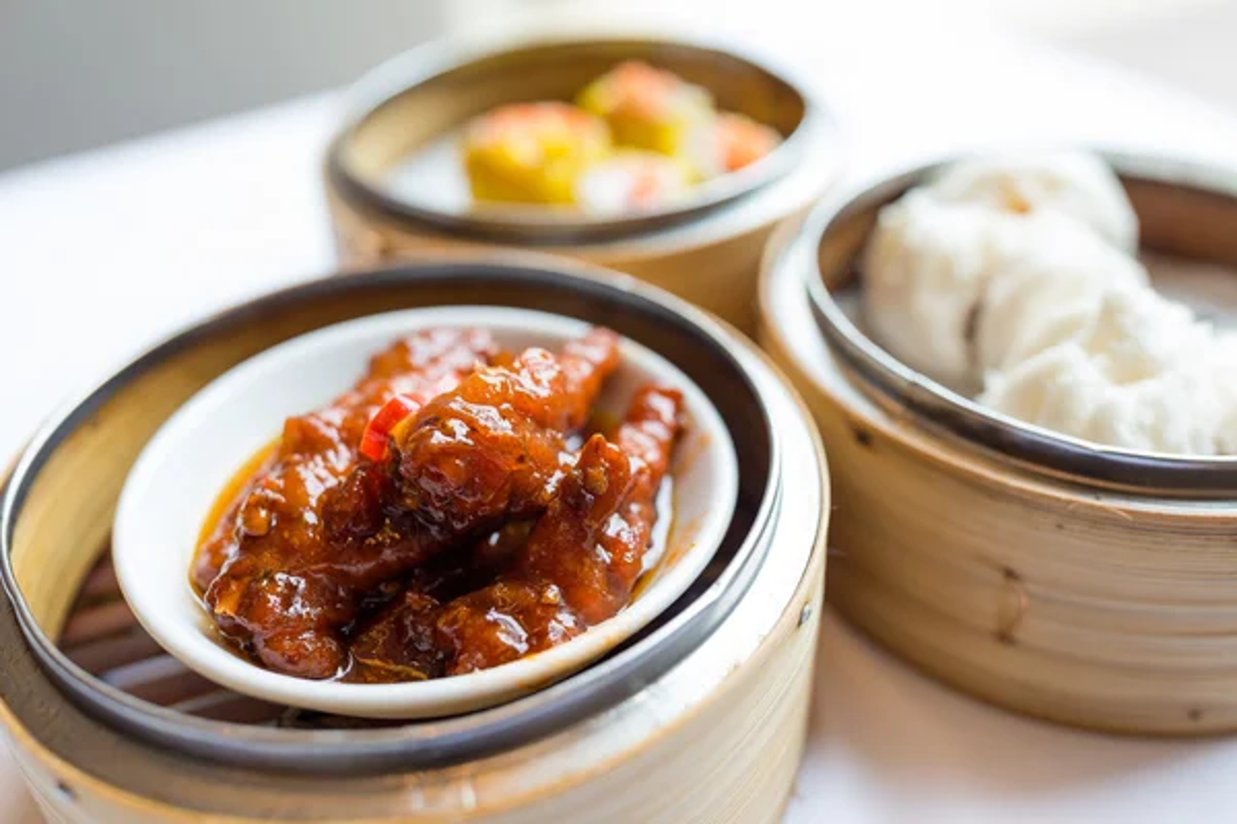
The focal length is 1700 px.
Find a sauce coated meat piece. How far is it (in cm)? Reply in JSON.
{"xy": [293, 503], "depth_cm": 35.0}
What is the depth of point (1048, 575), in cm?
37.3
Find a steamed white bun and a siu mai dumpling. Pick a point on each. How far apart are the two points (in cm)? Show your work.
Steamed white bun: at (961, 272), depth: about 43.5 cm
Siu mai dumpling: at (532, 153), depth: about 53.5 cm
Difference across the image: about 12.3 cm
Depth difference = 53.5 - 43.5 = 10.0 cm
Straight-line distance = sqrt(difference across the image^2 + depth difference^2) = sqrt(12.3^2 + 10.0^2) = 15.9 cm
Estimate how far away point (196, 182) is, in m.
0.63
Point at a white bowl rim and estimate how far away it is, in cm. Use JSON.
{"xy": [429, 689], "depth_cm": 32.3}
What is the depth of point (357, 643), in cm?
34.6
